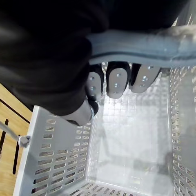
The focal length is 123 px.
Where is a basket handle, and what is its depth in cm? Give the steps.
Location: (162, 42)
Opposite edges: (157, 32), (160, 66)
Size in the image = √((160 − 157)² + (66 − 32)²) = 34 px
Physical size ≈ 1.7 cm
Depth = focal length × physical size / size in the image = 123 × 1.7 / 34 = 6.1 cm
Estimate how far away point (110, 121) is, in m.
0.345
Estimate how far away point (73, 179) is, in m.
0.288
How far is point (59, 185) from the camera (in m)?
0.249
